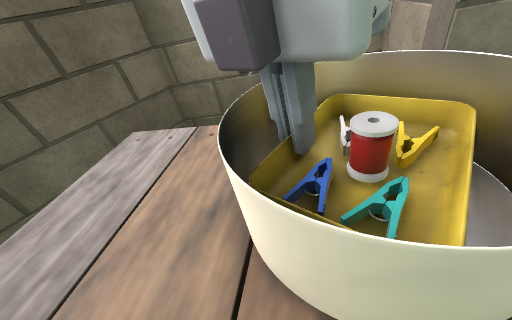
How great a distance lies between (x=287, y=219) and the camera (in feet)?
0.268

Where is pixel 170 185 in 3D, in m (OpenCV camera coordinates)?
(-0.096, 0.029, 0.242)

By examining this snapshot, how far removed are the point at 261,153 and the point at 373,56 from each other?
0.138 meters

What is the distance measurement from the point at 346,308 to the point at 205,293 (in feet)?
0.291

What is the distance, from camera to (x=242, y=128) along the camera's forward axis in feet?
0.610

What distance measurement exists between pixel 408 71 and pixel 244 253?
8.27 inches

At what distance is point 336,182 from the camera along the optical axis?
163 millimetres

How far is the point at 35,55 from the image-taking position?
2.516ft

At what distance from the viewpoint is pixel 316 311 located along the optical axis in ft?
0.405

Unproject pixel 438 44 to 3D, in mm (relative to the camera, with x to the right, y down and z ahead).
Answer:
(467, -296, 552)

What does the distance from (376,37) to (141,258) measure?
112.6 centimetres

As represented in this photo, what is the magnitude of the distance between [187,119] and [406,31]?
1.108 meters

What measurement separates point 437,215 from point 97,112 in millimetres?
1180

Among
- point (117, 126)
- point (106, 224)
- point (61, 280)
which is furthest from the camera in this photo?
point (117, 126)

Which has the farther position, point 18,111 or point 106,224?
point 18,111

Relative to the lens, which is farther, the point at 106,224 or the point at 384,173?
the point at 106,224

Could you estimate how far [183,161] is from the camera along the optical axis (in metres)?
0.276

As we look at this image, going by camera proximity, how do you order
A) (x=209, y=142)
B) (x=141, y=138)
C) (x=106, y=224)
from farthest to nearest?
1. (x=141, y=138)
2. (x=209, y=142)
3. (x=106, y=224)

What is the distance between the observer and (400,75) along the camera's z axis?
0.198m

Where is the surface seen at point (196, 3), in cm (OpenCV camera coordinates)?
(-2.8, -7.2, 10.0)

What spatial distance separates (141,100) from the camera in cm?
108.7

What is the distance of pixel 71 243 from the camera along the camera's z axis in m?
0.203

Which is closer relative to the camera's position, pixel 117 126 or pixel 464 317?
pixel 464 317
